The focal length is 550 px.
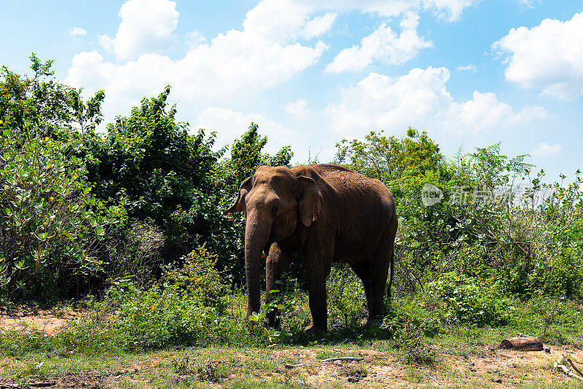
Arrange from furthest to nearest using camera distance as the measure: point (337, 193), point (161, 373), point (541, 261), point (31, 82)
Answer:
point (31, 82) → point (541, 261) → point (337, 193) → point (161, 373)

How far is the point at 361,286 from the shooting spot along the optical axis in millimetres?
11734

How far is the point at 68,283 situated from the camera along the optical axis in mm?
11742

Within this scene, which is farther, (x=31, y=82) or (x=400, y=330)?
(x=31, y=82)

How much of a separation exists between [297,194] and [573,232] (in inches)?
399

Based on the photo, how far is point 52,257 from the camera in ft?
33.2

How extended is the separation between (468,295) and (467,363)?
286cm

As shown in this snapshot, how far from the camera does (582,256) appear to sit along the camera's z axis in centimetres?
1395

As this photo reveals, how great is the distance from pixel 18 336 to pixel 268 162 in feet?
27.9

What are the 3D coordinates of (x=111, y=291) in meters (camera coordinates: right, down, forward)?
(-3.32, 1.80, 10.18)

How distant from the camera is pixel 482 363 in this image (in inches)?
283

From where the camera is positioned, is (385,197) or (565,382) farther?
(385,197)

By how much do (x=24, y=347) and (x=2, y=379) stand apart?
1596 millimetres

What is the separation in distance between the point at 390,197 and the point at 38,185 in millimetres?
6624

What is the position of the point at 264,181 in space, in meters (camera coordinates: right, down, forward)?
(-0.40, -0.19, 8.16)

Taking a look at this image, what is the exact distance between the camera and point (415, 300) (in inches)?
416

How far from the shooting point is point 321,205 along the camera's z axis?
28.9 ft

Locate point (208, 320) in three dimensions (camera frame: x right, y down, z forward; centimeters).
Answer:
(-121, 184, 806)

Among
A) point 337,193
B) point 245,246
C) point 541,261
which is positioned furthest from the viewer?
point 541,261

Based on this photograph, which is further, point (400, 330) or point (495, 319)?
point (495, 319)

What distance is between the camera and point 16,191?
9.95 metres

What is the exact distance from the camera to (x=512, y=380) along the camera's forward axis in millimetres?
6551

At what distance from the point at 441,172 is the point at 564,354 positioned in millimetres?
8649
